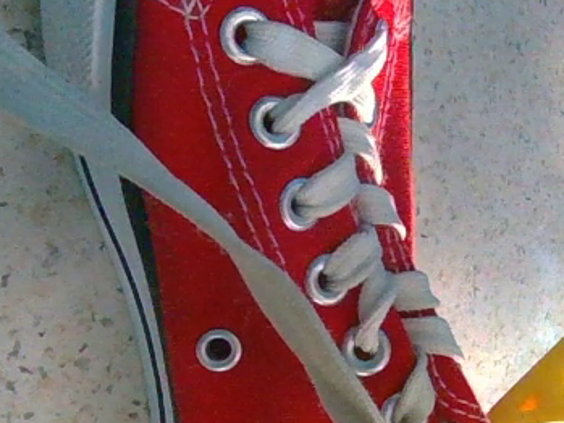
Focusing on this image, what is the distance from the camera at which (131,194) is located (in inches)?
4.61

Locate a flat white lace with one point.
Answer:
(76,121)

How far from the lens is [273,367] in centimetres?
11.8

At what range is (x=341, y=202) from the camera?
0.12 meters

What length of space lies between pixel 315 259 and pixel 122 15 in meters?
0.05

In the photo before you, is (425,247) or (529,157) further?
(529,157)

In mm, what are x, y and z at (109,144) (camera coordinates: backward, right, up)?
(-112, -29, 11)

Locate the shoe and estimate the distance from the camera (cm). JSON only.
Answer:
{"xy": [220, 204], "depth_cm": 11.4}

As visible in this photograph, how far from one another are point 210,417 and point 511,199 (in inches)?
7.74

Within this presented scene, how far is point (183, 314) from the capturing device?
4.62 inches

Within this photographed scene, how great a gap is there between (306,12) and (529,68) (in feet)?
0.63

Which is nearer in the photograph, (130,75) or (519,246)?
(130,75)

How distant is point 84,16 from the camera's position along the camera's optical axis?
0.11 metres

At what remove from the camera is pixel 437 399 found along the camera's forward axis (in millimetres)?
122

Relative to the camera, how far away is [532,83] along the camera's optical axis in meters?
0.28

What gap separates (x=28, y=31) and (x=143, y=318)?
0.06 meters

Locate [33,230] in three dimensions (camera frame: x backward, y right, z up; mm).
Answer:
(-132, -49, -4)

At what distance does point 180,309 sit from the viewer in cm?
11.7
